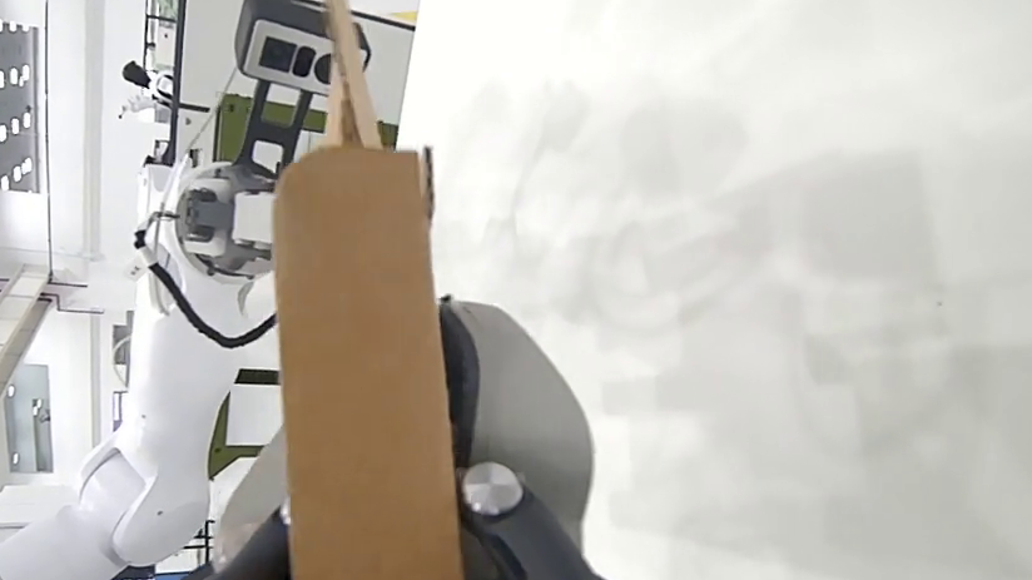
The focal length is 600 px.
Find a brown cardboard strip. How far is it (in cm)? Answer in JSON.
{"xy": [366, 412], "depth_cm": 8.6}
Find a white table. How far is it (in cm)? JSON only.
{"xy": [892, 212], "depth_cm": 19.6}
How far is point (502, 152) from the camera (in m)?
0.446
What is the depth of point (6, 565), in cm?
51.5
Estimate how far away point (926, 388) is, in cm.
18.5
